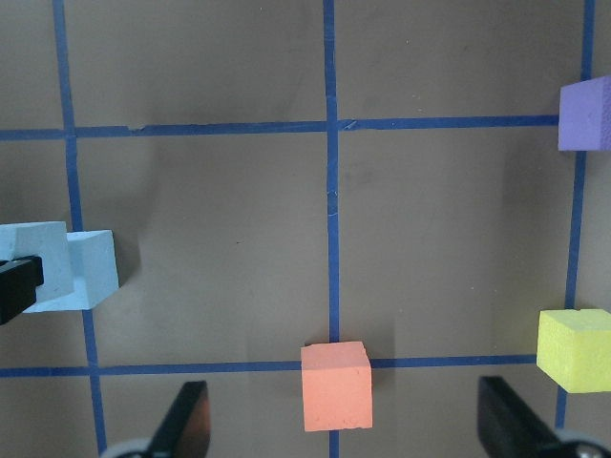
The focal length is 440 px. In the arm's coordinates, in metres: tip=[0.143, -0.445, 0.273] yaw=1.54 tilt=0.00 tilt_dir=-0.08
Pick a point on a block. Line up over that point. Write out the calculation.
Block: at (336, 369)
Where the gripper would land: (321, 261)
Gap right in the image ≈ 0.011 m
Gap up in the image ≈ -0.086 m
Image right, in the arm's axes = (cos(yaw), sin(yaw)) = (cos(1.54), sin(1.54)) = (0.031, 1.000)
Image up, in the arm's axes = (-sin(yaw), cos(yaw)) = (-1.000, 0.031)
Move = gap right · image right + gap up · image up = 0.011 · (0.031, 1.000) + (-0.086) · (-1.000, 0.031) = (0.086, 0.008) m
New position = tip + move = (0.143, -0.445) + (0.086, 0.008) = (0.229, -0.437) m
Distance to move = √(0.086² + 0.008²) = 0.086 m
Lined up before moving (within 0.02 m)? 0.086 ≥ 0.02, so no
